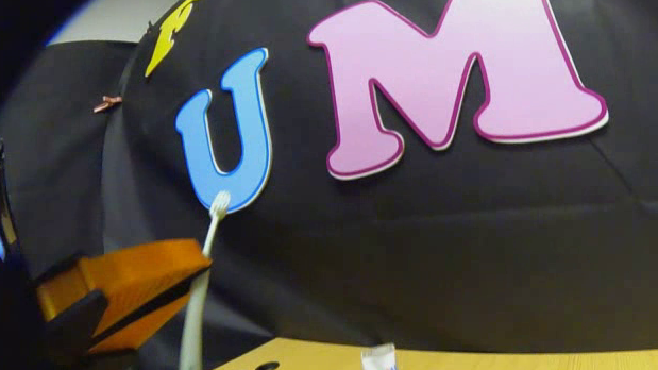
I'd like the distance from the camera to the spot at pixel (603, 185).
Around 27.3 centimetres

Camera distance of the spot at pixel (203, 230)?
Around 75.7 centimetres

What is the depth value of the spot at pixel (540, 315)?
Around 34.0 centimetres

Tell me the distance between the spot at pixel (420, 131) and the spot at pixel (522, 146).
Around 12.2 centimetres

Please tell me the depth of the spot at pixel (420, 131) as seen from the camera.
Around 39.9 centimetres

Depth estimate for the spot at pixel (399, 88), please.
Around 41.3 centimetres

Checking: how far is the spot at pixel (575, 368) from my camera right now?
Around 27.6 centimetres

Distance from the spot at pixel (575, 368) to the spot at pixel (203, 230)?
Around 77.5 centimetres

